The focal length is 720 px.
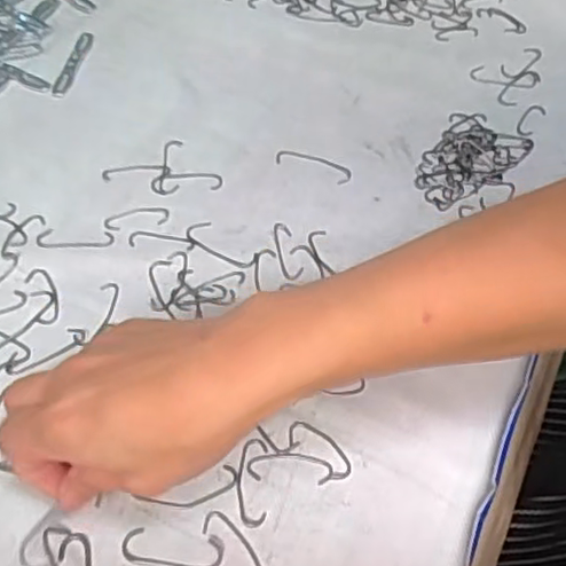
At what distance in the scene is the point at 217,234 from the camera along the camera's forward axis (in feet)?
1.422

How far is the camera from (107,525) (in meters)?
0.334

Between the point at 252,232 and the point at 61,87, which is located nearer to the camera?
the point at 252,232

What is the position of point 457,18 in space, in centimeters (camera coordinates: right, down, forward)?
(14.4, -21.7, 57.5)

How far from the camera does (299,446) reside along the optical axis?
1.167 ft

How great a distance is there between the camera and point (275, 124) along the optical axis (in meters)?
0.489

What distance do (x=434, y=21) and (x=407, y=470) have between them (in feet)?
1.254

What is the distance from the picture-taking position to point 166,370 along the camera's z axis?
280 millimetres

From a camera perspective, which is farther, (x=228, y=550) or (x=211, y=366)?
(x=228, y=550)

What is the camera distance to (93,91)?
0.507 meters

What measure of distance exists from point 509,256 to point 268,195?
0.205m

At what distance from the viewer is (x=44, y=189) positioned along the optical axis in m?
0.450

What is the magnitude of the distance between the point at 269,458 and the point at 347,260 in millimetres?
130

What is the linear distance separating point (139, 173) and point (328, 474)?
22.5 centimetres

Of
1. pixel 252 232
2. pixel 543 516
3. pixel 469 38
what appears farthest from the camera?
pixel 469 38

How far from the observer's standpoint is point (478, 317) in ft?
0.906

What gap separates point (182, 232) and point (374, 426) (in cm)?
16.3

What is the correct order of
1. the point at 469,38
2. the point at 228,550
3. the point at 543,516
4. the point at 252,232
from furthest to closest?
the point at 469,38, the point at 543,516, the point at 252,232, the point at 228,550

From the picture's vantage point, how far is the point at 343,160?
0.470 meters

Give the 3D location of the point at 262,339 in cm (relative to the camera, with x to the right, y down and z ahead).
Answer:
(-0.7, 2.1, 27.6)

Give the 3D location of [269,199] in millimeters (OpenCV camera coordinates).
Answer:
(-8, -52, 450)

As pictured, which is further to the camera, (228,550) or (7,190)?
(7,190)

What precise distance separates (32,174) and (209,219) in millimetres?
115
